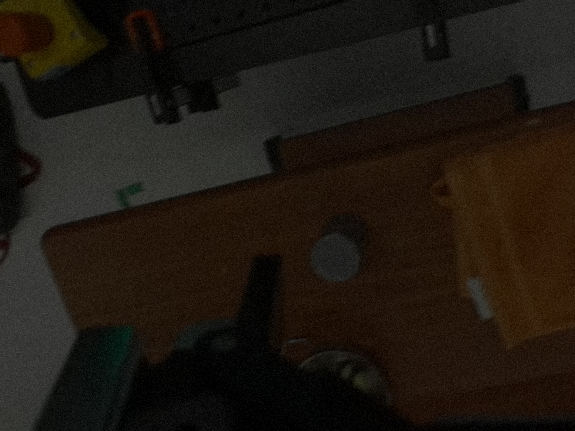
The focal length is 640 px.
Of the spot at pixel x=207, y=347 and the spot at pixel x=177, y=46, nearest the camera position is the spot at pixel x=207, y=347.
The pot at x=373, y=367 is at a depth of 611 millimeters.
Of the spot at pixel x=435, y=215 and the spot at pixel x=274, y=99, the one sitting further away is the spot at pixel x=274, y=99.
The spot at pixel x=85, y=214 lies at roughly 1527 millimeters from the camera.
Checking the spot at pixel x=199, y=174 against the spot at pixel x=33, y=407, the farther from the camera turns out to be the spot at pixel x=33, y=407.
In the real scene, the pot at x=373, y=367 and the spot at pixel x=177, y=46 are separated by 358 millimeters, point to point.
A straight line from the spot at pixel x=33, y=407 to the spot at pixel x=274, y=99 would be 1056 millimeters long.
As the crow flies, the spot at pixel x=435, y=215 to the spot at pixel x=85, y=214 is 1126 millimeters.
